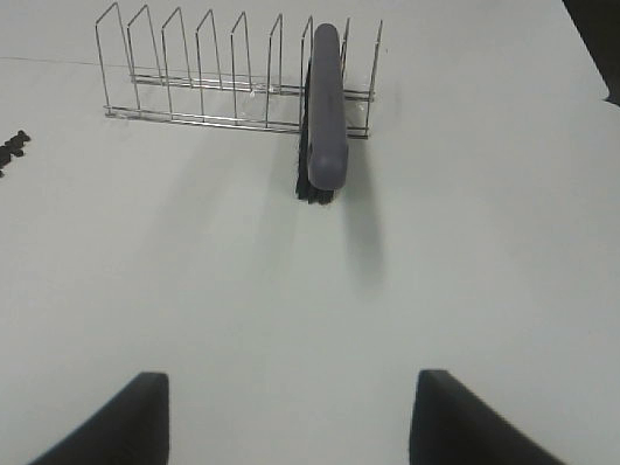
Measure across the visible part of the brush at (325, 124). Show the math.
True span ≈ 17.7 cm
Endpoints: (319, 202), (333, 27)
Span in the image = √((333 − 319)² + (202 − 27)²) = 176 px
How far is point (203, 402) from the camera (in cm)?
40.4
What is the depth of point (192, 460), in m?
0.373
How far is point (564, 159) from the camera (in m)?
0.609
